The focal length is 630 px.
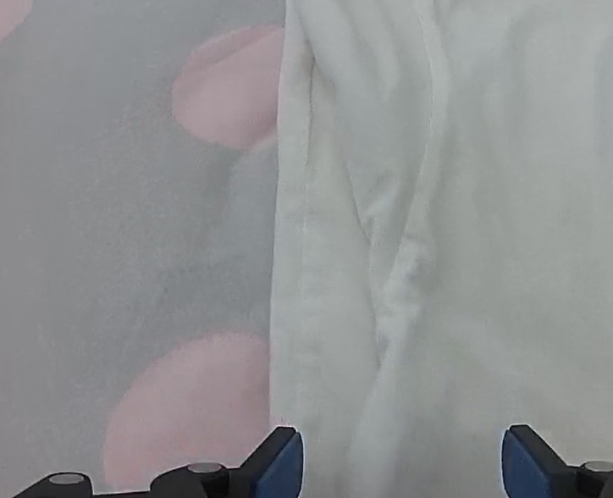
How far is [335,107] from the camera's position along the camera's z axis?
222 millimetres

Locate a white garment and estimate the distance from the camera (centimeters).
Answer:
[556,166], 21.7 centimeters

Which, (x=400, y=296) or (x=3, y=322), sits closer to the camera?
(x=400, y=296)

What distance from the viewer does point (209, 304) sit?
21.9 cm

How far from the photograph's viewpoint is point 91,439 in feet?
0.640

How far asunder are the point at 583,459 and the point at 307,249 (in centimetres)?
10.9

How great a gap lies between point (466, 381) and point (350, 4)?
0.155 metres

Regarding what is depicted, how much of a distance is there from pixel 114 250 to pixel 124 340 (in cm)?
3.6

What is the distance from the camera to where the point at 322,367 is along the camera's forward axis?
18.6cm

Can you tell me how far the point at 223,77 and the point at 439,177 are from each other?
116 mm

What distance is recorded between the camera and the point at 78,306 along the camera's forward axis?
22.0cm

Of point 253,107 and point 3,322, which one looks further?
point 253,107

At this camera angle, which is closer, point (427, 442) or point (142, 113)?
point (427, 442)

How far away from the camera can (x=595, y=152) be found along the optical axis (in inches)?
8.72

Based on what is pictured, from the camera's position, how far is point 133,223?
0.236 meters

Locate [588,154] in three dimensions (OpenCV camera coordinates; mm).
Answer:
(105, -37, 221)

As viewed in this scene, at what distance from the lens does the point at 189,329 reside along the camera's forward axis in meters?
0.214

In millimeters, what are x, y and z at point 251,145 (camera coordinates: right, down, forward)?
(-22, -42, 253)
